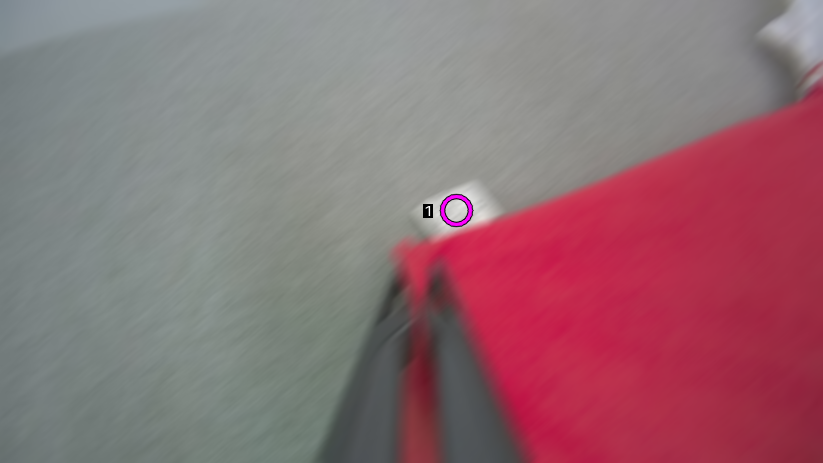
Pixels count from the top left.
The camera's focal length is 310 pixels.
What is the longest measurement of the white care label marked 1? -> about 2.7 centimetres
